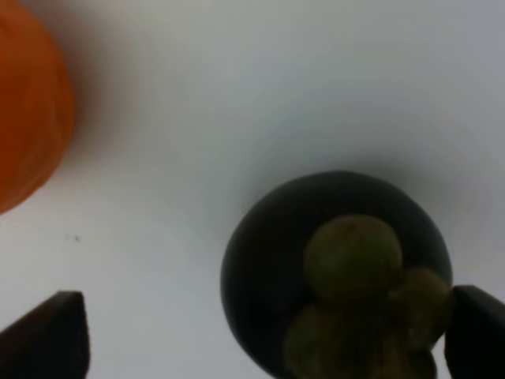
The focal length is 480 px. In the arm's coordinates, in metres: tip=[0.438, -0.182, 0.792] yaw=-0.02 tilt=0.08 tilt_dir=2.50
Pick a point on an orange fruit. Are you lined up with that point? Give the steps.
Orange fruit: at (28, 119)
Spot straight below the gripper: (264, 293)
Offset right in the image ≈ -0.058 m
Offset up in the image ≈ 0.044 m
Image right, in the arm's axes = (cos(yaw), sin(yaw)) = (cos(-0.02), sin(-0.02)) = (1.000, -0.020)
Image up, in the arm's axes = (-sin(yaw), cos(yaw)) = (0.020, 1.000)
Move = offset right × image right + offset up × image up = -0.058 × (1.000, -0.020) + 0.044 × (0.020, 1.000) = (-0.057, 0.045) m
New position = tip + move = (0.438, -0.182) + (-0.057, 0.045) = (0.381, -0.137) m
Distance to move = √((-0.057)² + 0.045²) = 0.073 m
Lined up (within 0.02 m)? 0.073 ≥ 0.02, so no
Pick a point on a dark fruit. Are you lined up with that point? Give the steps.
Dark fruit: at (340, 277)
Spot straight below the gripper: (264, 293)
Offset right in the image ≈ 0.018 m
Offset up in the image ≈ 0.011 m
Image right, in the arm's axes = (cos(yaw), sin(yaw)) = (cos(-0.02), sin(-0.02)) = (1.000, -0.020)
Image up, in the arm's axes = (-sin(yaw), cos(yaw)) = (0.020, 1.000)
Move = offset right × image right + offset up × image up = 0.018 × (1.000, -0.020) + 0.011 × (0.020, 1.000) = (0.018, 0.011) m
New position = tip + move = (0.438, -0.182) + (0.018, 0.011) = (0.456, -0.171) m
Distance to move = √(0.018² + 0.011²) = 0.021 m
Lined up (within 0.02 m)? 0.021 ≥ 0.02, so no
